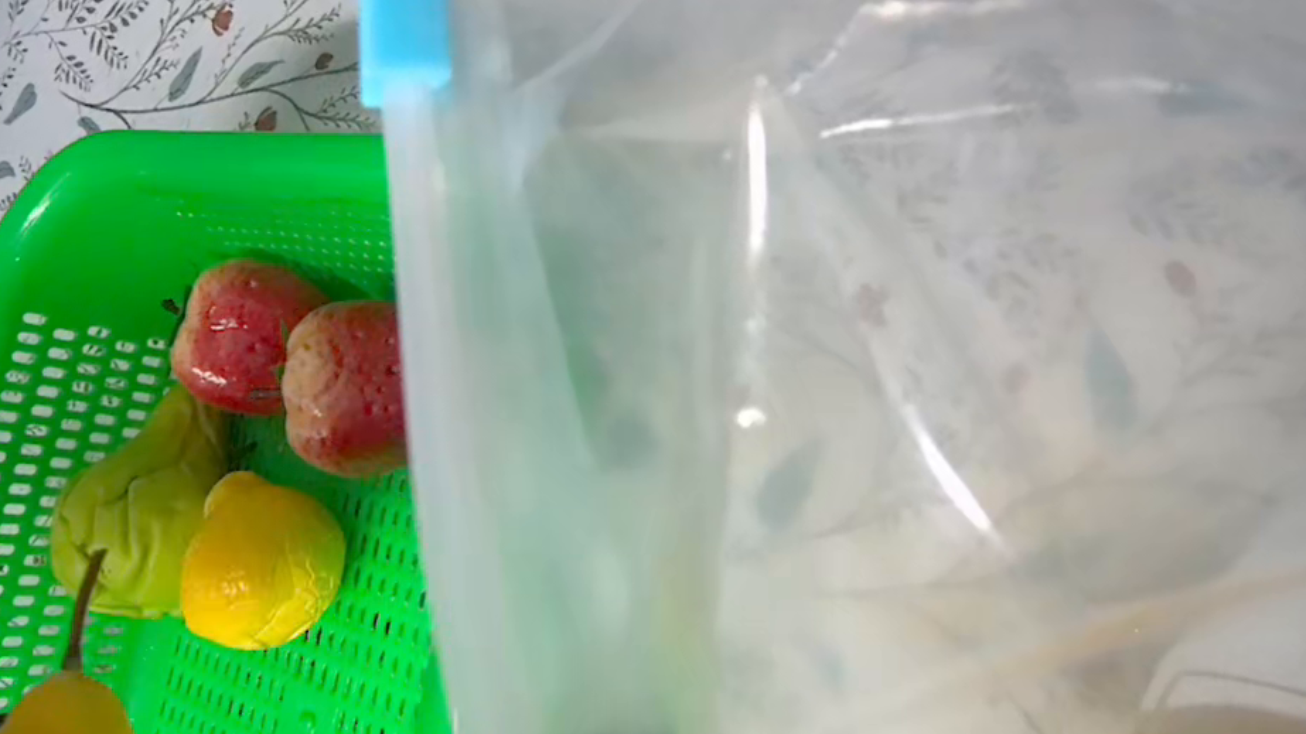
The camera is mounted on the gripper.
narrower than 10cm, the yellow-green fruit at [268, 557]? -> Yes
